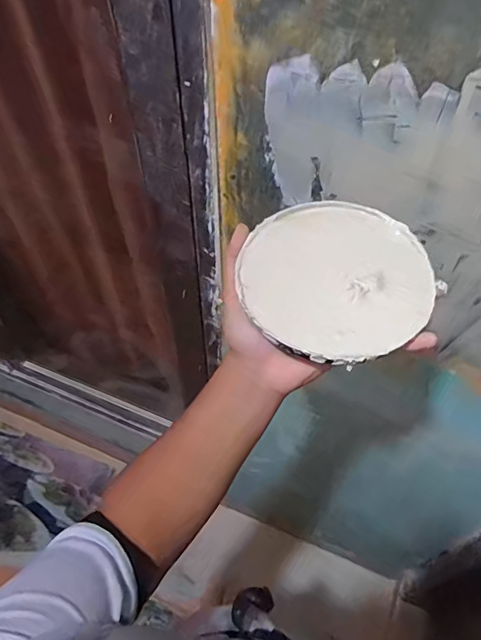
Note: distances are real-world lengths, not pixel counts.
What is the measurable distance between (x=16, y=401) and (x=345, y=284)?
1.675m

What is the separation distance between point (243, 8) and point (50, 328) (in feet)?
5.075

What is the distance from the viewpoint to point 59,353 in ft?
5.813

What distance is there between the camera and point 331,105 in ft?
1.351

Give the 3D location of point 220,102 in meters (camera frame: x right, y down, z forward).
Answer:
(-0.020, -0.225, 0.453)

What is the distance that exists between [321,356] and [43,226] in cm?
131.6

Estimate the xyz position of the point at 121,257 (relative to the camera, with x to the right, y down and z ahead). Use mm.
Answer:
(-401, -209, 1479)

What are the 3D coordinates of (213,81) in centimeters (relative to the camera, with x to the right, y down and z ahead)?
(-2.7, -24.0, 44.2)

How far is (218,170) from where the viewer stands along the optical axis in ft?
1.699

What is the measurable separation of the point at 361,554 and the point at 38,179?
141.1 centimetres

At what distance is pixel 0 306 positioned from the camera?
5.120 feet

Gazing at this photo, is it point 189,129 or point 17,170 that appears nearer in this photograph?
point 189,129

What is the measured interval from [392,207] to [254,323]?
0.228 m

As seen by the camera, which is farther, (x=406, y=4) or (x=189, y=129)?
(x=189, y=129)

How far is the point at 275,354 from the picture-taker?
33.7 cm

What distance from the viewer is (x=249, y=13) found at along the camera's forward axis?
1.251 feet

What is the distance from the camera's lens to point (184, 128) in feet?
1.638

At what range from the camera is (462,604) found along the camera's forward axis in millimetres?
1060

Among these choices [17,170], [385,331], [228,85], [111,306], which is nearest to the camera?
[385,331]

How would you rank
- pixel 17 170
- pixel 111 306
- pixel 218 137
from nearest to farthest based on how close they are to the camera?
pixel 218 137 < pixel 17 170 < pixel 111 306

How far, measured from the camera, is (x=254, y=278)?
0.347 metres

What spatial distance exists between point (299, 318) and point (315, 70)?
0.764 ft

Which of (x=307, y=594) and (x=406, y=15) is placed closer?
(x=406, y=15)
